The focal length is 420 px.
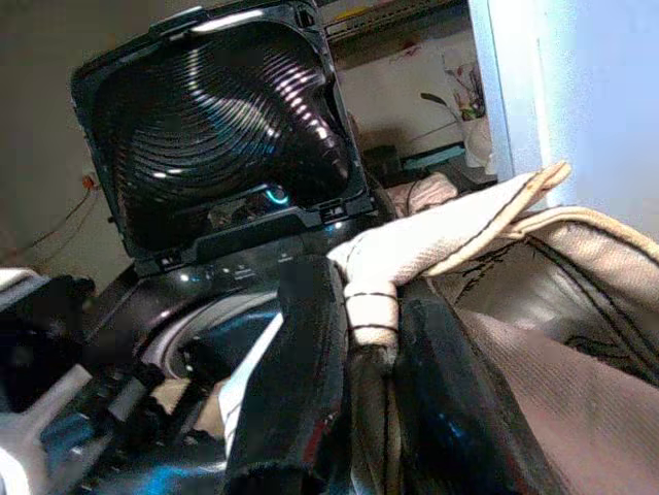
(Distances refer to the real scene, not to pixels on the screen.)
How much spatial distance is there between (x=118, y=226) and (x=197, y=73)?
313 millimetres

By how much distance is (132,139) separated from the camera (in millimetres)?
702

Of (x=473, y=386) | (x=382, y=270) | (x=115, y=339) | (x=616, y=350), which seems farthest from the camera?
(x=115, y=339)

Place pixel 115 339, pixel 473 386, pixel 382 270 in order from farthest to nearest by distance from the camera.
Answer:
1. pixel 115 339
2. pixel 382 270
3. pixel 473 386

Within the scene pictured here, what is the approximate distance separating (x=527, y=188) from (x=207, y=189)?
69.5cm

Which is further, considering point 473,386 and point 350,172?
point 350,172

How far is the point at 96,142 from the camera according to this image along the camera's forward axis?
2.344ft

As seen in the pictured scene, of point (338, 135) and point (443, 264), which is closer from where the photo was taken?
point (443, 264)

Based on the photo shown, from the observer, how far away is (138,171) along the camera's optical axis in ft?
2.347

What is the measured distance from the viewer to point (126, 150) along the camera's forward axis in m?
0.707

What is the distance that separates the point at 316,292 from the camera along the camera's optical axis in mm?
77

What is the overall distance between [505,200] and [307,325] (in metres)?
0.048

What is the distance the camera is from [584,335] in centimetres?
12.0

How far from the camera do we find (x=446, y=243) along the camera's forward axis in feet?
0.276

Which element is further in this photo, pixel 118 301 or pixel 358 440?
pixel 118 301

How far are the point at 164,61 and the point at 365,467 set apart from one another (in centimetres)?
73.5

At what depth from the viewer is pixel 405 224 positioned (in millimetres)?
90

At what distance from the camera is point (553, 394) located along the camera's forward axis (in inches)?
3.82

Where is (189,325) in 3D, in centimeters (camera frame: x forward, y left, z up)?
(76.7, 25.8, -15.2)

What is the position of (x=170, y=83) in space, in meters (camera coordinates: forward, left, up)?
(0.673, 0.259, 0.260)

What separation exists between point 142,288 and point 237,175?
283mm

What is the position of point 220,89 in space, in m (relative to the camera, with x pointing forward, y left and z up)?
(0.669, 0.176, 0.248)

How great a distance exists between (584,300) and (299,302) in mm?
84
